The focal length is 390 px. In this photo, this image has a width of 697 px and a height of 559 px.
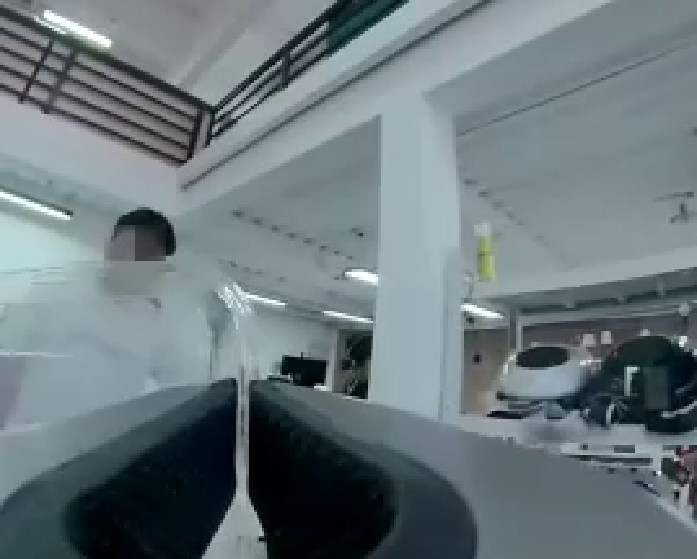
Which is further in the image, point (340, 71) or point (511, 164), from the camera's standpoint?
point (511, 164)

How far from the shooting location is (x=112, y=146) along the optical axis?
2.761m

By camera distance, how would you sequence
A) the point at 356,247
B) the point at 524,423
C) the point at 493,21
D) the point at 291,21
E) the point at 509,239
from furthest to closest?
the point at 291,21 → the point at 356,247 → the point at 509,239 → the point at 493,21 → the point at 524,423

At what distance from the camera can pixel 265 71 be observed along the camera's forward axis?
308.0 cm

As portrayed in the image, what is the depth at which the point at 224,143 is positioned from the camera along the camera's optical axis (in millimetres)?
2641

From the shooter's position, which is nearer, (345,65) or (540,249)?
(345,65)

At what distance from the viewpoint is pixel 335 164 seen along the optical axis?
2132mm

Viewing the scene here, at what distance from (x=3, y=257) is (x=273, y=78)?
3.273 m

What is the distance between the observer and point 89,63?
104.38 inches

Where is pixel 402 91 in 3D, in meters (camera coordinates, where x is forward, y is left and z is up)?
(1.595, -0.265, 0.798)

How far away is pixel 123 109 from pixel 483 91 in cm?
306.4

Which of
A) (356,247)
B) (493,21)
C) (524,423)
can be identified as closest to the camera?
(524,423)

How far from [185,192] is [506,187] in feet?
8.590

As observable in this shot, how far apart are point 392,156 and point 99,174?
2495mm

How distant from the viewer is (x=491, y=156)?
243.5 cm

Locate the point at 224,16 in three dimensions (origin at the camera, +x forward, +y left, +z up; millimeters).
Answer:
(4037, 1458, 3327)

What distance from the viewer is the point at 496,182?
2.748 meters

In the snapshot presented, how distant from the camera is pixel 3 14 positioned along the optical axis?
1993 millimetres

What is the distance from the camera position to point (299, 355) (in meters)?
7.733

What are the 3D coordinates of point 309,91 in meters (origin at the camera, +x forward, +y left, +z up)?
(1.949, 0.179, 1.010)

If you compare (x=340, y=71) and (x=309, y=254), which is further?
(x=309, y=254)

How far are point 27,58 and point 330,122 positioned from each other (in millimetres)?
2830

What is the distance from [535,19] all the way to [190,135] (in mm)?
3229
